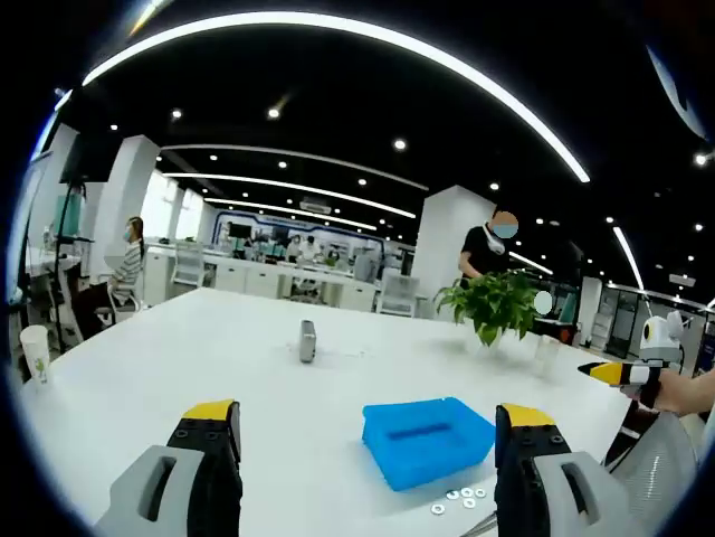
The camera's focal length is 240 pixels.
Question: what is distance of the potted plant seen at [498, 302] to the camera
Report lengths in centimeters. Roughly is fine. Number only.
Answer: 66

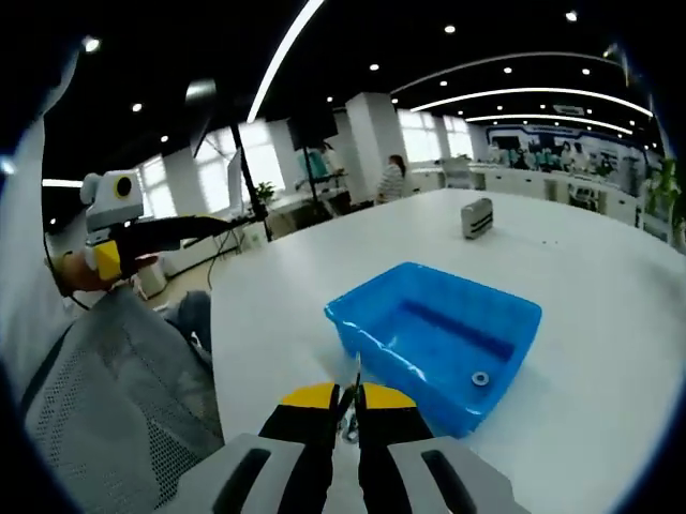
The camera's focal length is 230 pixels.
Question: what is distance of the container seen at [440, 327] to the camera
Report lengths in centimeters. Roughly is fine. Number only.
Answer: 22

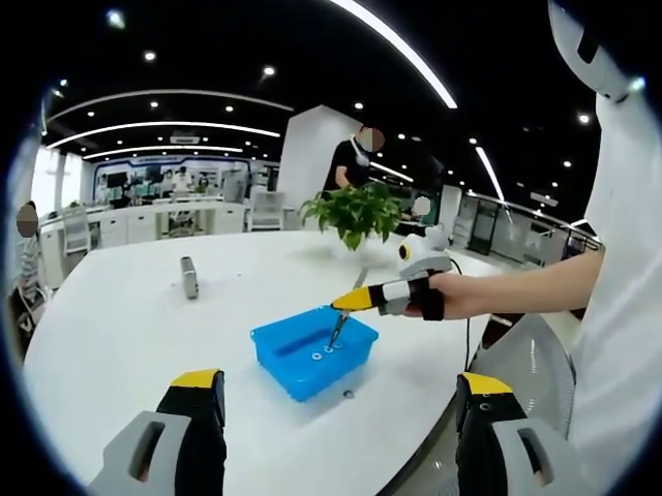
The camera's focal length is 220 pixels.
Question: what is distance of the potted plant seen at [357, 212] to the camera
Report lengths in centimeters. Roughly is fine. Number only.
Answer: 73

